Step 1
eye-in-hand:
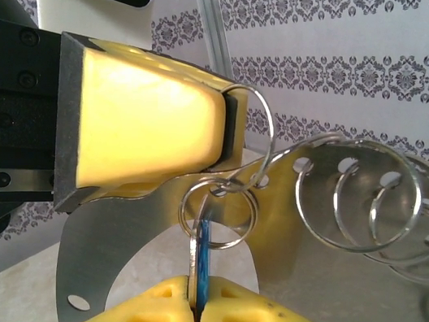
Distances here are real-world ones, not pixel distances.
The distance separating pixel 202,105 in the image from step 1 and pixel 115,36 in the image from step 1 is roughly 3.7 inches.
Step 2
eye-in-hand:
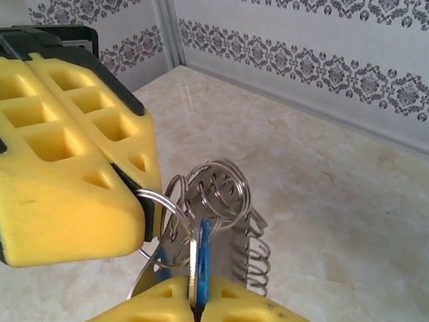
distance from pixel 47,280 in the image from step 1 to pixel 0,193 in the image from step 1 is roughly 21.8 inches
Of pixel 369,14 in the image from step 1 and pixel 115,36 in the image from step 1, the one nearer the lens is pixel 115,36 in the image from step 1.
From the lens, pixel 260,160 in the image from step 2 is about 21.7 inches away.
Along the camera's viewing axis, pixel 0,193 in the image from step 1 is 4.7 inches out.
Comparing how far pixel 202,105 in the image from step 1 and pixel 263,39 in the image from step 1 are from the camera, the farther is pixel 263,39 in the image from step 1.
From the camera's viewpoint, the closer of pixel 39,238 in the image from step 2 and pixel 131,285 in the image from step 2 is pixel 39,238 in the image from step 2.
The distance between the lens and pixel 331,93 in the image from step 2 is 24.0 inches.
